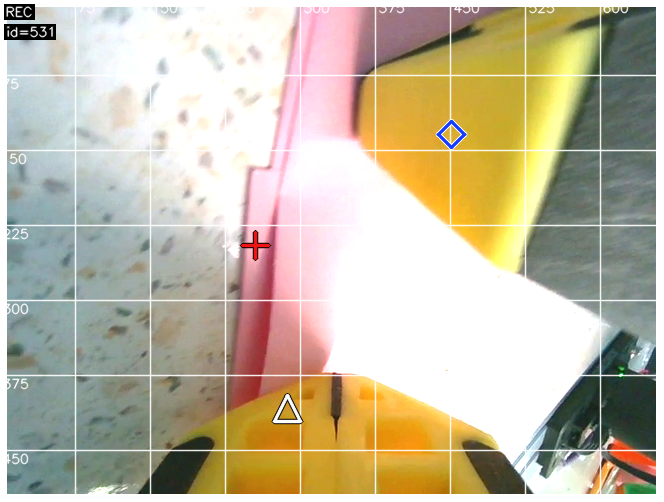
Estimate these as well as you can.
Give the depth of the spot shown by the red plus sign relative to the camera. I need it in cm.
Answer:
It's roughly 7.4 centimeters from the lens.
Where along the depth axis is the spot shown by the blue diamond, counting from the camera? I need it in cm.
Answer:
Its depth is about 6.1 centimeters.
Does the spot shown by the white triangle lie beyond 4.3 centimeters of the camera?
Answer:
yes
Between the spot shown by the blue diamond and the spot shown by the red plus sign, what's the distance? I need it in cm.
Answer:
3.9 centimeters or so.
